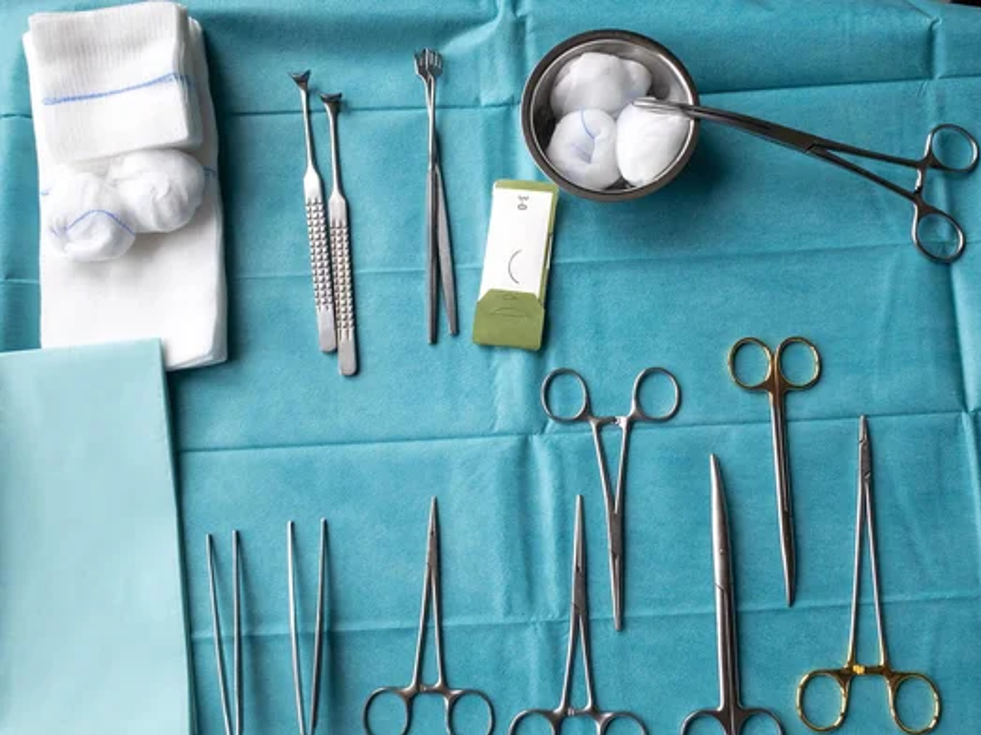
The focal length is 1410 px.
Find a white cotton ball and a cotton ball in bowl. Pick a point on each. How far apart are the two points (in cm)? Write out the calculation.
White cotton ball: pixel (158, 188), depth ≈ 72.6 cm
Cotton ball in bowl: pixel (648, 143), depth ≈ 71.4 cm
Difference across the image ≈ 25.3 cm
Depth difference = 72.6 - 71.4 = 1.2 cm
Total distance = √(difference across the image² + depth difference²) = √(25.3² + 1.2²) = 25.3 cm
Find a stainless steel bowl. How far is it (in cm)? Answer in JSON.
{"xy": [661, 89], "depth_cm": 74.9}
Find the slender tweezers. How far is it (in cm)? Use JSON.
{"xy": [316, 662], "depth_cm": 72.1}
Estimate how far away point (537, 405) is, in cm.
75.2
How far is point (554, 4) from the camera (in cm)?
78.1
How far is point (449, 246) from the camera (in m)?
0.760
